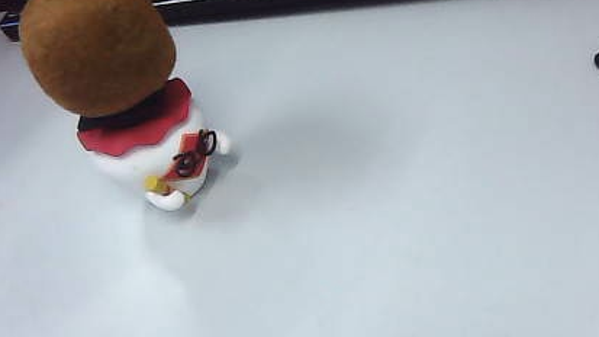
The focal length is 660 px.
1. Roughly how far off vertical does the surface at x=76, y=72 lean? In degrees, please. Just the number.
4
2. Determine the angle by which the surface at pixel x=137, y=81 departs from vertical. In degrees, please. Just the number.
2
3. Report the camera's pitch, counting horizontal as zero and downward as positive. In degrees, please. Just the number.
40
